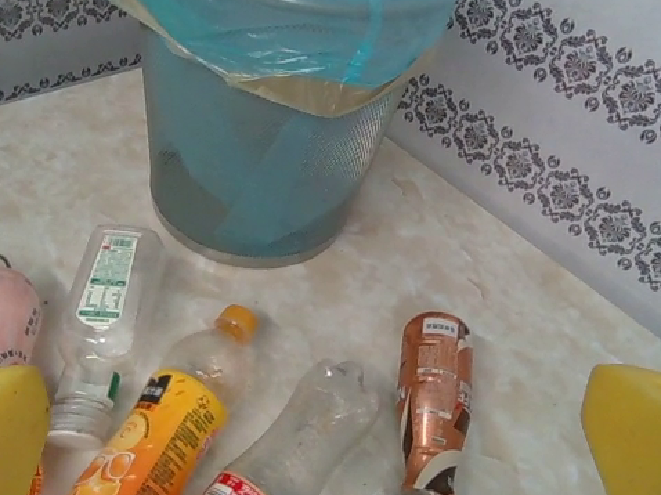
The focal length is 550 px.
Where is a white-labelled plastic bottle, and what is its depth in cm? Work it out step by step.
Location: (116, 281)
Endpoints: (59, 444), (139, 226)
Size in pixels = sqrt((139 - 59)^2 + (444 - 226)^2) = 232 px
Real size: about 16.4 cm
Distance from the camera = focal length * real size / size in pixels = 550 * 16.4 / 232 = 38.9 cm
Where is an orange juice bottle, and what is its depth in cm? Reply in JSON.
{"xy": [141, 470], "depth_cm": 32.0}
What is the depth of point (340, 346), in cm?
48.2
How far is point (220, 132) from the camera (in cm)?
40.7
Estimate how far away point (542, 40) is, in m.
0.554
